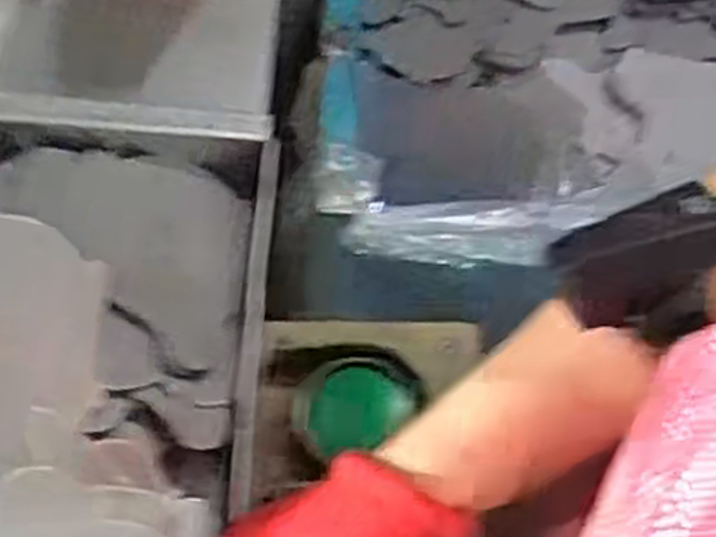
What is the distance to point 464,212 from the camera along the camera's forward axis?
1102 mm

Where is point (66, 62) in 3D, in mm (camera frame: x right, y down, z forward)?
(-198, -140, 727)

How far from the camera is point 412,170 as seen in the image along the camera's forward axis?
123.4 centimetres

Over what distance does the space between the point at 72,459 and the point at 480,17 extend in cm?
94.8

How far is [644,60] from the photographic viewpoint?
1.334 metres

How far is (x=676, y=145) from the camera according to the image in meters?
1.258

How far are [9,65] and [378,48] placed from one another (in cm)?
64.0

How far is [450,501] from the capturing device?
426mm

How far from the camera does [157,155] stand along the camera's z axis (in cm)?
62.0

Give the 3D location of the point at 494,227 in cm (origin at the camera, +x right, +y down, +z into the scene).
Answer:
(13.4, -4.0, 109.1)

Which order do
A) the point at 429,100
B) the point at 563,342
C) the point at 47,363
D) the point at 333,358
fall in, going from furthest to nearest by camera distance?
the point at 429,100 > the point at 333,358 > the point at 47,363 > the point at 563,342

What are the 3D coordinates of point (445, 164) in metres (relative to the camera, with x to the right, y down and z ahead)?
(0.100, -0.119, 1.258)

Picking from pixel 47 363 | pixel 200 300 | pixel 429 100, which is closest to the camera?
pixel 47 363

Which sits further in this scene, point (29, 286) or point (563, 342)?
point (29, 286)

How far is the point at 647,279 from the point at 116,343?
26.1 cm

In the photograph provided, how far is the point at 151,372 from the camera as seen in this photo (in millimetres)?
538

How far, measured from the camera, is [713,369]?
1.001 feet

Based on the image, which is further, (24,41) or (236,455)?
(24,41)

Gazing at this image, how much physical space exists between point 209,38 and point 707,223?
0.431m

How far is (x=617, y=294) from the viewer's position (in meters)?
0.418

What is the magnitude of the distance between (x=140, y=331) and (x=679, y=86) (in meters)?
0.947

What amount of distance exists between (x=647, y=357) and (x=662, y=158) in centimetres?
87.2

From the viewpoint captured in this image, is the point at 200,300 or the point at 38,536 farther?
the point at 200,300
